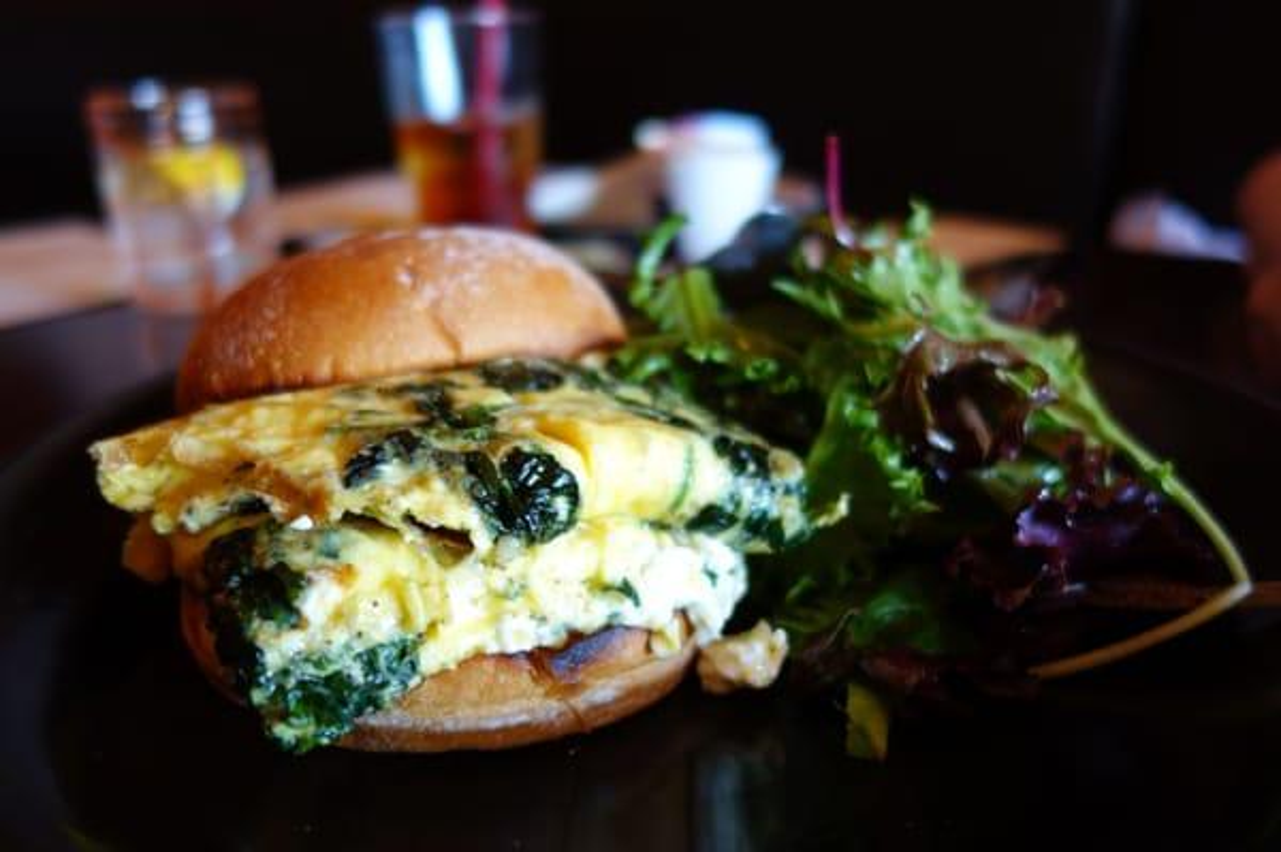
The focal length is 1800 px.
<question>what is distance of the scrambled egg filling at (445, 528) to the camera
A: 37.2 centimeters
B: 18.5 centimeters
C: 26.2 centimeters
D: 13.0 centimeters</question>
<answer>A</answer>
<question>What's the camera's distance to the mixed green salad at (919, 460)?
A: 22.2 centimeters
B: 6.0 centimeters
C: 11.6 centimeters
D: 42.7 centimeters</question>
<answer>D</answer>
